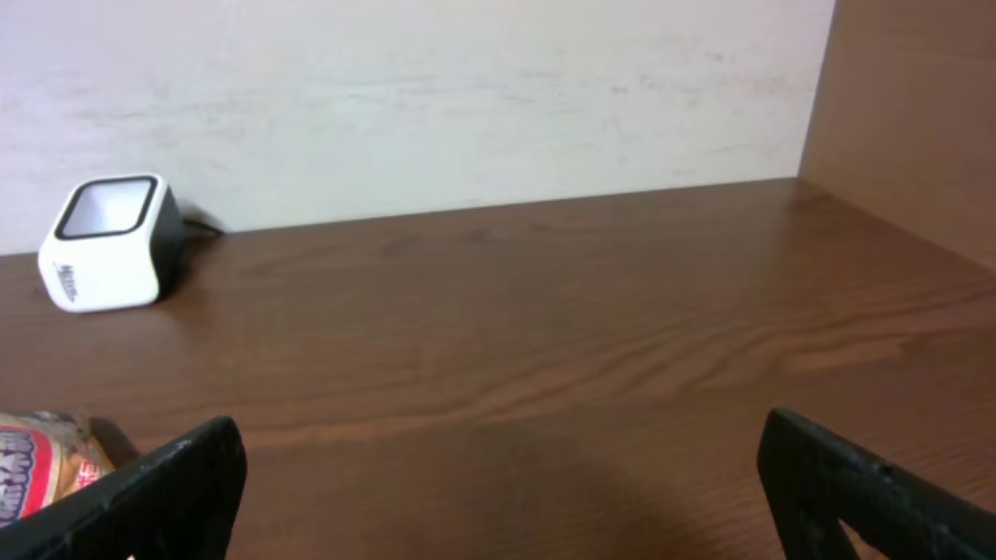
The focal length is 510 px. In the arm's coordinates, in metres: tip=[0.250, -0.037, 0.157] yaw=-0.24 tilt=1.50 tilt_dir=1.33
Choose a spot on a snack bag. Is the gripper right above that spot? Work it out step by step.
Snack bag: at (53, 459)
Where the gripper would land: below the image
Error right in the image ~ -0.222 m
Error up in the image ~ 0.105 m
Image right, in the arm's axes = (cos(yaw), sin(yaw)) = (cos(-0.24), sin(-0.24)) = (0.971, -0.238)
Image up, in the arm's axes = (-sin(yaw), cos(yaw)) = (0.238, 0.971)
Move = error right * image right + error up * image up = -0.222 * (0.971, -0.238) + 0.105 * (0.238, 0.971) = (-0.191, 0.155) m
New position = tip + move = (0.250, -0.037) + (-0.191, 0.155) = (0.059, 0.118) m
Distance to move = sqrt((-0.191)**2 + 0.155**2) = 0.246 m
Lined up (within 0.02 m)? 0.246 >= 0.02, so no
